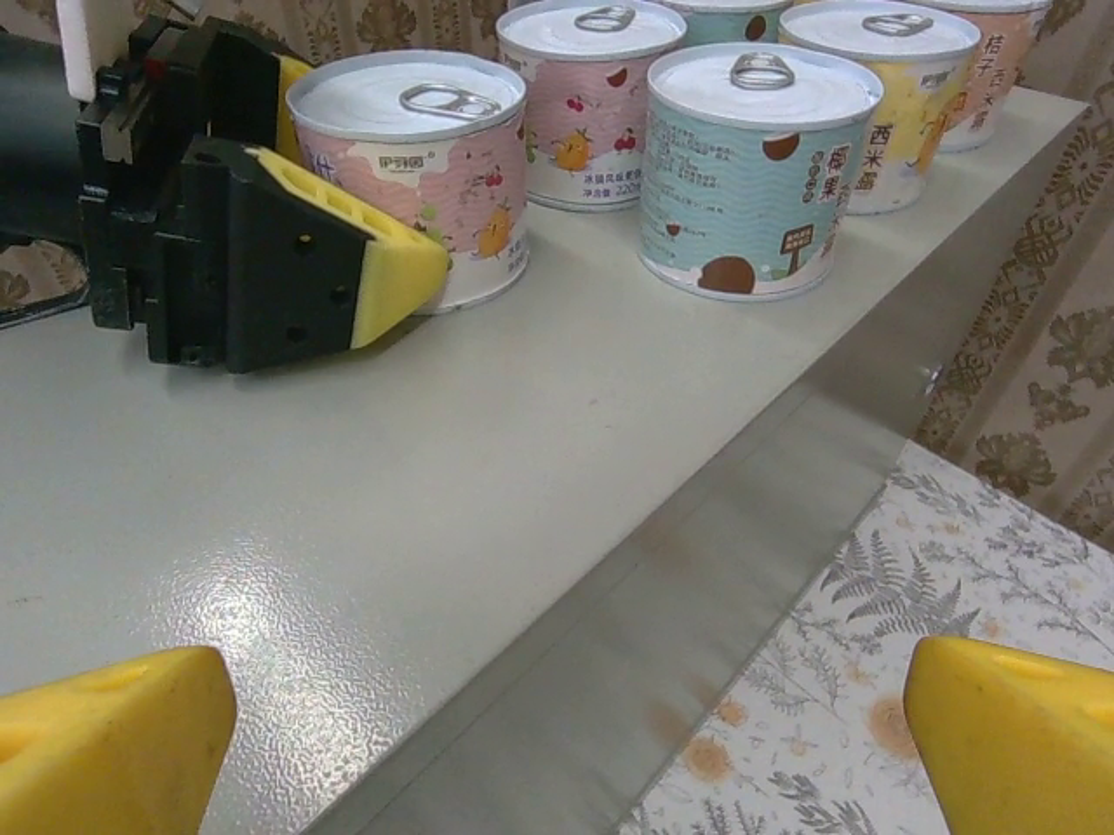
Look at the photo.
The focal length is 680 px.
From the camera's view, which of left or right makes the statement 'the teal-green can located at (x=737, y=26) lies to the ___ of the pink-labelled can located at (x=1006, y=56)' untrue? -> right
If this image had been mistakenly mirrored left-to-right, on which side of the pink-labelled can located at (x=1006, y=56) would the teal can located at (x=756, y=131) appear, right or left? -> right
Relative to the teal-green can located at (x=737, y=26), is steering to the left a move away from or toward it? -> away from
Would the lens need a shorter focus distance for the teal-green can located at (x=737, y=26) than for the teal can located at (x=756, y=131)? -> no
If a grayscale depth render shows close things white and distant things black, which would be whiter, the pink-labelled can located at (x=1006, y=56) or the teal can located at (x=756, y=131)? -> the teal can
